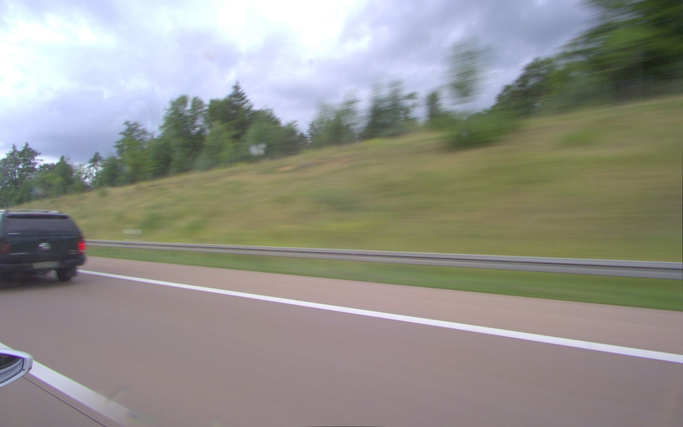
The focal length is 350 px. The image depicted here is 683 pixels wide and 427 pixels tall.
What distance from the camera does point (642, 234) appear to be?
10906 mm

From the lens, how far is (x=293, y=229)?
17014 mm

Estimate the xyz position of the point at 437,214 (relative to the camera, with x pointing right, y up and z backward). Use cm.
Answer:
(421, 25, -1537)

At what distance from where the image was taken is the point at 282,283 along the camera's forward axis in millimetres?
8938

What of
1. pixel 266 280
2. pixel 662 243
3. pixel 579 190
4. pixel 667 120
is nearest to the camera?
pixel 266 280

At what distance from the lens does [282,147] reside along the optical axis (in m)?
49.8

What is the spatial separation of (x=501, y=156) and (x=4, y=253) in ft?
65.0

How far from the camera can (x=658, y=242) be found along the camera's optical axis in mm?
10122

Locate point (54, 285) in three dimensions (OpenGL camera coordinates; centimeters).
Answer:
(-702, -155, -853)

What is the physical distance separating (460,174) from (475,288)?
11.1 m

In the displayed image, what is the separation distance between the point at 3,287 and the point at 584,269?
11.9 meters

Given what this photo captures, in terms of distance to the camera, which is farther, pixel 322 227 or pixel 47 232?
pixel 322 227

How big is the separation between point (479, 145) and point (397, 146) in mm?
6207

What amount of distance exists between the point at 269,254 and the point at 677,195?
14.1m

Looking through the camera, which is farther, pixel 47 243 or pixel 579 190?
pixel 579 190

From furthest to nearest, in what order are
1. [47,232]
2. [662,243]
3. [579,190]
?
[579,190] > [662,243] > [47,232]

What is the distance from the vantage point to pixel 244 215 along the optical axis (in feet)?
72.0

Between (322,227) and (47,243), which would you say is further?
(322,227)

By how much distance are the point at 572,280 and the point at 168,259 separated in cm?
1391

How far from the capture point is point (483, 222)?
45.4 feet

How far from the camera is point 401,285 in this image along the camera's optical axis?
8648 millimetres

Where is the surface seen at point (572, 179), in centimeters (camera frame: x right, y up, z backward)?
(969, 166, -1468)

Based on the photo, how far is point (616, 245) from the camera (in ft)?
34.9
